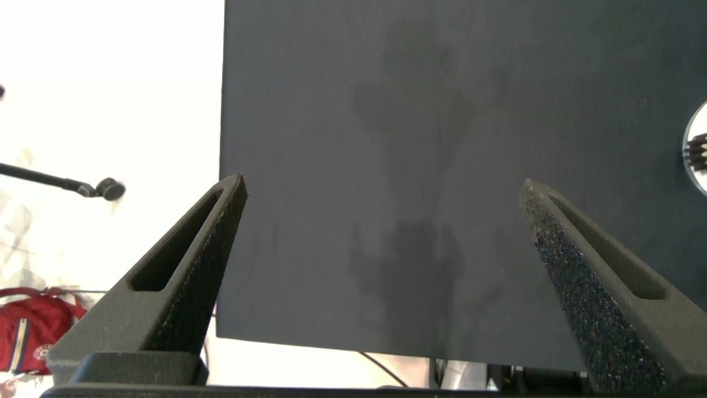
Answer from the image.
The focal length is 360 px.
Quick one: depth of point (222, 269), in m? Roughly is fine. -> Around 0.10 meters.
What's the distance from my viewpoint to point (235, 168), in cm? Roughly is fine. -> Roughly 47 centimeters from the viewpoint.
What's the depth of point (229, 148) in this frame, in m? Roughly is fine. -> It's roughly 0.47 meters from the lens.
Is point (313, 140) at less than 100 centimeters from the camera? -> yes
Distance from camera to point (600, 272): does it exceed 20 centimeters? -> no
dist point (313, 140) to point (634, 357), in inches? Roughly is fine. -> About 16 inches, straight-line.
